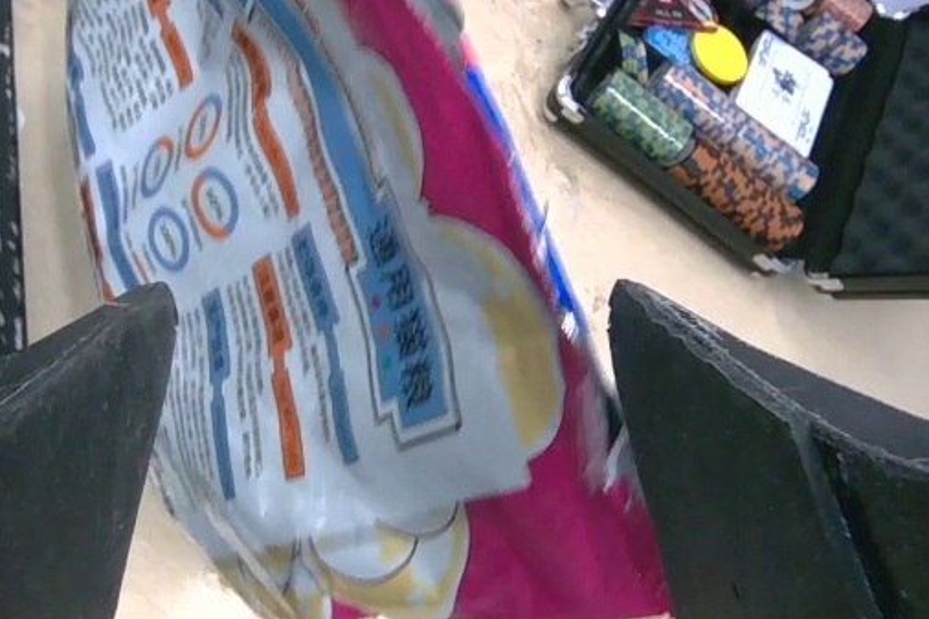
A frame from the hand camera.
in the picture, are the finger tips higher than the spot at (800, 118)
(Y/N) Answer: N
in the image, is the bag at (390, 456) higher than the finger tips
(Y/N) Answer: N
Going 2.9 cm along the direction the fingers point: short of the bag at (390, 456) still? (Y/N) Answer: N
